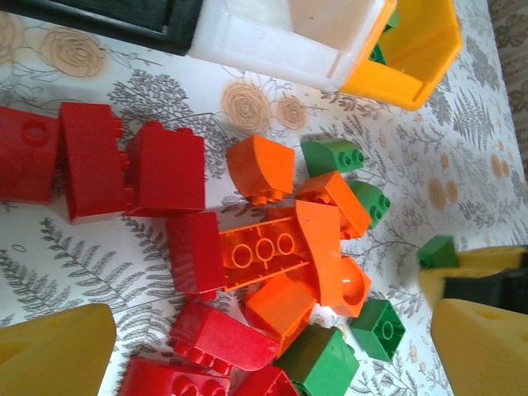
1. With depth held fixed, what translation aligns the gripper with the white bin @ (280, 37)? No need to be exact.
1 cm right, 8 cm up.
2. How far does the hand have to reach forward to get level with the white bin @ (280, 37)? No need to be exact.
15 cm.
